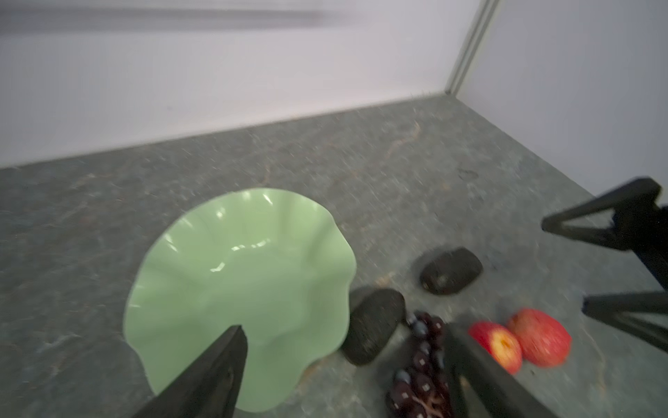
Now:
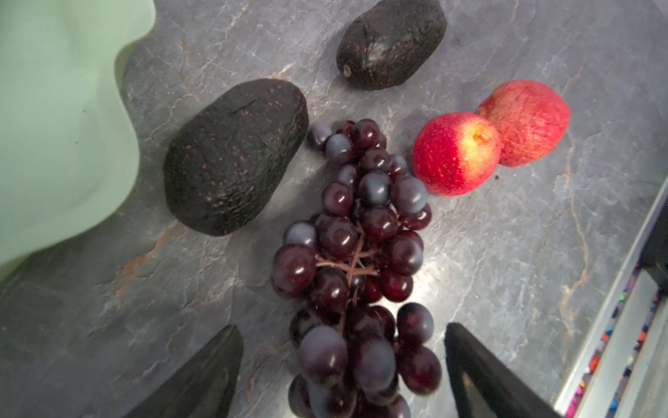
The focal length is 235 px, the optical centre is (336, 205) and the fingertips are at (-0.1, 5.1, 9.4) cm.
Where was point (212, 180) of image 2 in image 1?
[368, 338]
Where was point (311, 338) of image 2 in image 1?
out of view
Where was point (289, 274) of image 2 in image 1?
[400, 397]
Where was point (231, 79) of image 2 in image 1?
[364, 277]
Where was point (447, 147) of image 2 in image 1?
[484, 345]
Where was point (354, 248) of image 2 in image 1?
[429, 394]
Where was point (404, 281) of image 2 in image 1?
out of view
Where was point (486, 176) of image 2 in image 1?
[514, 370]
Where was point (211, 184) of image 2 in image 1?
[367, 340]
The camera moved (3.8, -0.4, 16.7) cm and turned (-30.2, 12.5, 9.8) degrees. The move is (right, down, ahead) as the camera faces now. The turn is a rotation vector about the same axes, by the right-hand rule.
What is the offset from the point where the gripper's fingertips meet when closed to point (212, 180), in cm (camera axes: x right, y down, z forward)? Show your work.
In image 1: (368, 338)
Lens distortion: small
Corrected for the turn = (368, 338) rotated by (30.2, -12.5, -9.8) degrees = (324, 200)
Shift in x = 324 − 212 = 112 px
Pixels from centre = 324 − 336 = -12 px
Depth = (focal length × move right − pixels from centre × move ahead) ÷ shift = (235 × 3.8 − (-12) × 16.7) ÷ 112 = (893 − (-200.4)) ÷ 112 = 1093.4 ÷ 112 = 9.8 cm
Right of the camera = (x − centre x) × depth ÷ focal length = (212 − 336) × 9.8 ÷ 235 = -5.2 cm
Down from the camera = (y − centre y) × depth ÷ focal length = (180 − 205) × 9.8 ÷ 235 = -1.0 cm
From the fingertips = (right, down, depth) − fingertips = (-5.2, -1.0, 9.8) − (-0.1, 5.1, 9.4) = (-5.1, -6.1, 0.4) cm
Would closing now pinch that exact spot? no
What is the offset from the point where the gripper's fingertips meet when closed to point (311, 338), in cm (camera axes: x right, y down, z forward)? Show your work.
In image 1: out of view, so can't triangulate
Estimated depth ≈ 8.6 cm
Right of the camera ≈ -0.9 cm
Down from the camera ≈ 4.5 cm
From the fingertips = (right, down, depth) − fingertips = (-0.9, 4.5, 8.6) − (-0.1, 5.1, 9.4) = (-0.8, -0.6, -0.8) cm
Would closing now pinch that exact spot? yes
